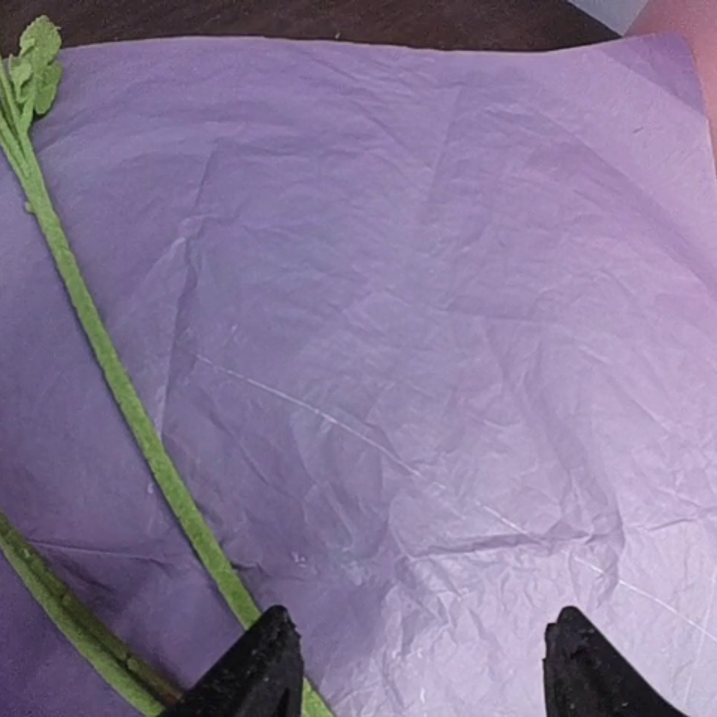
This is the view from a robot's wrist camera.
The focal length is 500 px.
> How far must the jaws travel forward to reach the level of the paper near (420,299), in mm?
120 mm
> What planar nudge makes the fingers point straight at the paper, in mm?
1 mm left / 34 mm up
